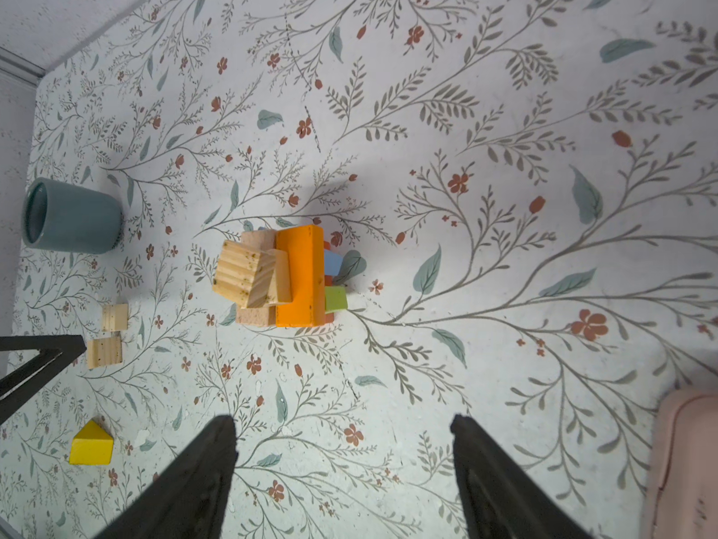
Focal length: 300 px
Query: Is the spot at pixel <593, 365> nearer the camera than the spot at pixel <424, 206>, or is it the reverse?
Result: The spot at pixel <593, 365>
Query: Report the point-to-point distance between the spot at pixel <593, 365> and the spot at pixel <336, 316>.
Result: Approximately 0.160 m
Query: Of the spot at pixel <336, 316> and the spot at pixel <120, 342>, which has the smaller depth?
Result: The spot at pixel <336, 316>
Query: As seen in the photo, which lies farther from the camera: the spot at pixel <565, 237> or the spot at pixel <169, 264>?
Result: The spot at pixel <169, 264>
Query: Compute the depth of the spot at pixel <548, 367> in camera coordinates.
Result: Approximately 0.178 m
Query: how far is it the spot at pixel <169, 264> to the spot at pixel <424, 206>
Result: Approximately 0.284 m
